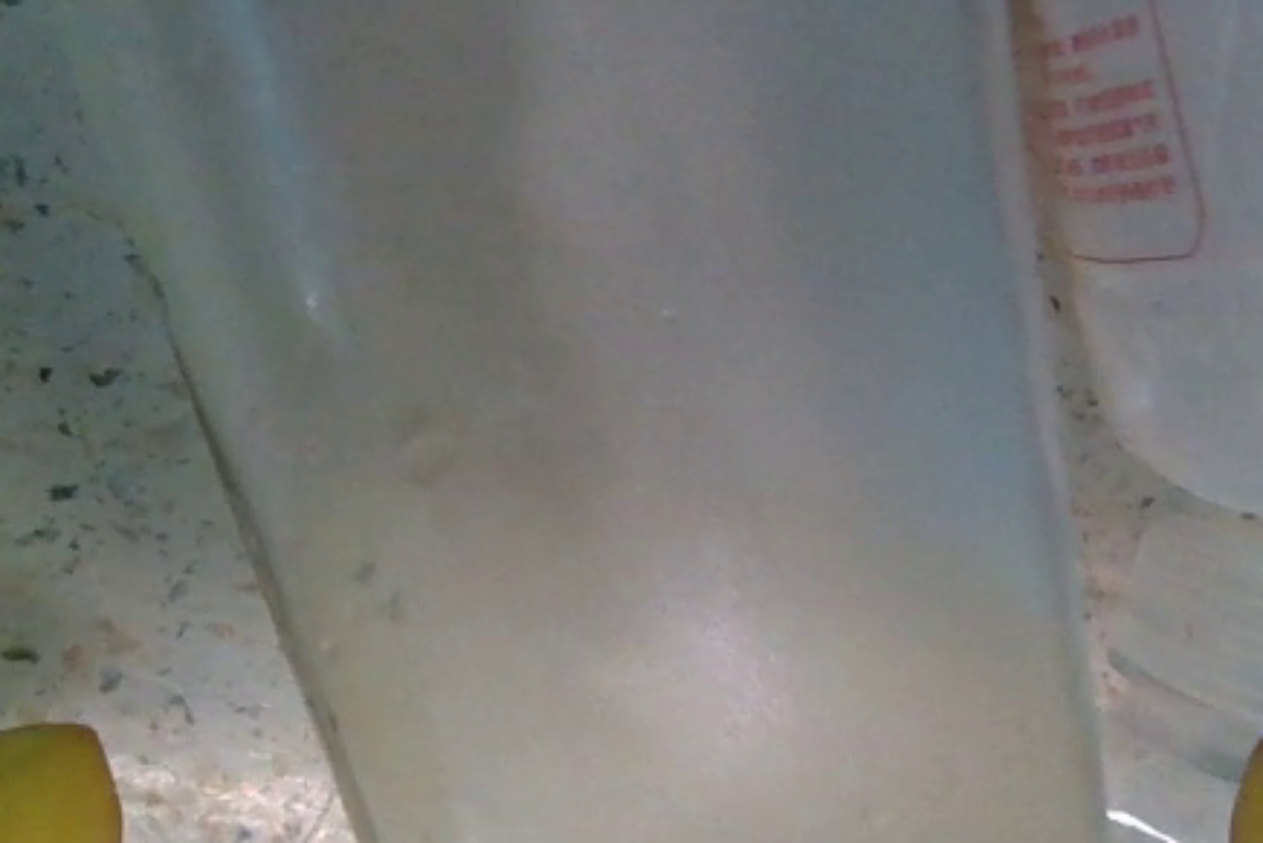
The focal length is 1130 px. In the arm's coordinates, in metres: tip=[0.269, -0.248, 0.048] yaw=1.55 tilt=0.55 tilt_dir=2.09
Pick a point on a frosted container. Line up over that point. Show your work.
Frosted container: at (534, 42)
Where the gripper would land: (520, 634)
Error right in the picture ≈ 0.004 m
Error up in the picture ≈ 0.063 m
Picture right, in the arm's axes = (cos(yaw), sin(yaw)) = (cos(1.55), sin(1.55)) = (0.021, 1.000)
Picture up, in the arm's axes = (-sin(yaw), cos(yaw)) = (-1.000, 0.021)
Move = error right · picture right + error up · picture up = 0.004 · (0.021, 1.000) + 0.063 · (-1.000, 0.021) = (-0.063, 0.005) m
Target = tip + move = (0.269, -0.248) + (-0.063, 0.005) = (0.206, -0.243) m
Length of the move = √((-0.063)² + 0.005²) = 0.063 m
Lined up before moving (within 0.02 m)? 0.063 ≥ 0.02, so no
